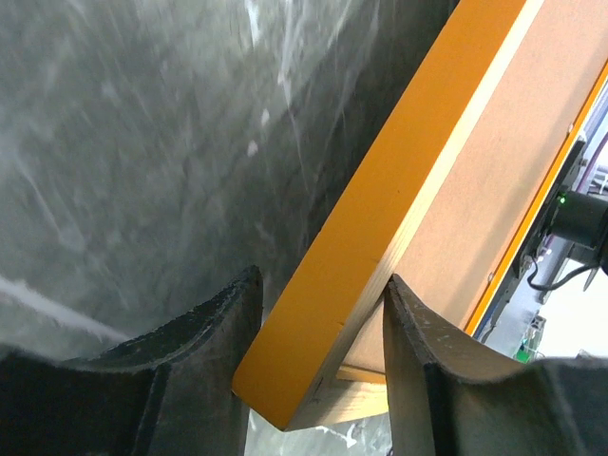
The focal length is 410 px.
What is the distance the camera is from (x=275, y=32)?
124 mm

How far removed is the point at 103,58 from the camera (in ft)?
0.312

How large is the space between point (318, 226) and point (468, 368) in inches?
4.54

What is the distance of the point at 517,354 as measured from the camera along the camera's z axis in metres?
0.925

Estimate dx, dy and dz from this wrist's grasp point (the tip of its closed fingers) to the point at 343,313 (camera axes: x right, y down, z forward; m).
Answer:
(0.002, 0.003, -0.046)

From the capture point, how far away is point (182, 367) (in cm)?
7.2

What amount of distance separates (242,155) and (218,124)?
1.3 cm

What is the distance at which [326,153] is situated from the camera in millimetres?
161

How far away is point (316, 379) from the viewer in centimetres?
10.3

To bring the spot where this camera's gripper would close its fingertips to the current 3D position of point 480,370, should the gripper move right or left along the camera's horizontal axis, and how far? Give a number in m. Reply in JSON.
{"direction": "right", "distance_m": 0.020}

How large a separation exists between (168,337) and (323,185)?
0.313 feet

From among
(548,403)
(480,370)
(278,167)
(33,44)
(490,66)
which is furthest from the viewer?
(278,167)

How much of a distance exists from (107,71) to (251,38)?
4.2cm

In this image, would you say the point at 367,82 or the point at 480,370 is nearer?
the point at 480,370

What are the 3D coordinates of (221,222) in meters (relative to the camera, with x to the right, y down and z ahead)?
(-0.026, -0.002, 0.137)

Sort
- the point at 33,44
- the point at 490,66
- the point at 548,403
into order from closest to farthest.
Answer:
the point at 548,403
the point at 33,44
the point at 490,66

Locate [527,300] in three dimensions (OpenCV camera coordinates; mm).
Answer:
(403, 131, 701)

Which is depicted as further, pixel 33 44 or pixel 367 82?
pixel 367 82

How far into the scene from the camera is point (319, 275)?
0.107m

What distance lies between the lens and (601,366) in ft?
0.104

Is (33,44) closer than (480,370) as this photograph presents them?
No

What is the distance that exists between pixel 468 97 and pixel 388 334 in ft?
0.239

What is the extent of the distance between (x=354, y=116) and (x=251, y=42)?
0.058 meters

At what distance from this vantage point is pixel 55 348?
113 mm

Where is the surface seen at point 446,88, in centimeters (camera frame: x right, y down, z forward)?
(4.2, -4.1, 11.6)

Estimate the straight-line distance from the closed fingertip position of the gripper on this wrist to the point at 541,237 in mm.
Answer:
466

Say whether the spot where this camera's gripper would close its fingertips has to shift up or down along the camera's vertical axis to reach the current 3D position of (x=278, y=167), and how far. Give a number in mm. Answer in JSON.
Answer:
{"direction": "up", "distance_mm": 40}
